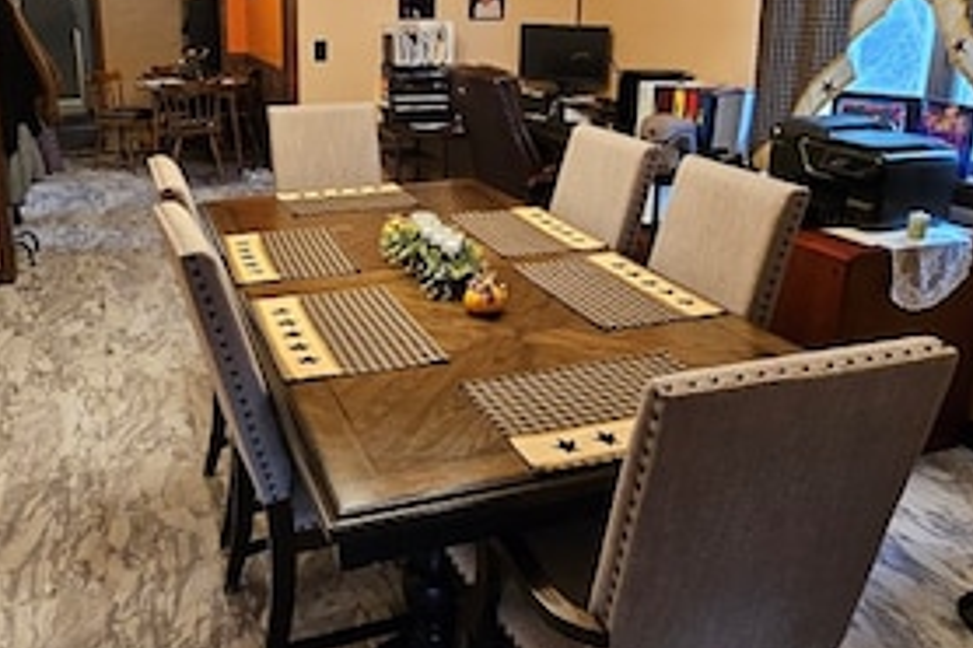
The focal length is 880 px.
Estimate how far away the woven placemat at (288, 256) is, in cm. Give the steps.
Endpoints: (227, 264), (347, 253)
Real size ≈ 32.5 cm
Size in the image = √((347 − 227)² + (264 − 253)²) = 121 px
Distance from the camera = focal length × real size ÷ size in the image = 880 × 32.5 ÷ 121 = 236.4 cm
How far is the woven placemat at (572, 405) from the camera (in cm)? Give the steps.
Endpoints: (469, 398), (679, 367)
Real size ≈ 37.9 cm
Size in the image = √((679 − 469)² + (398 − 367)²) = 212 px
Distance from the camera = focal length × real size ÷ size in the image = 880 × 37.9 ÷ 212 = 157.3 cm
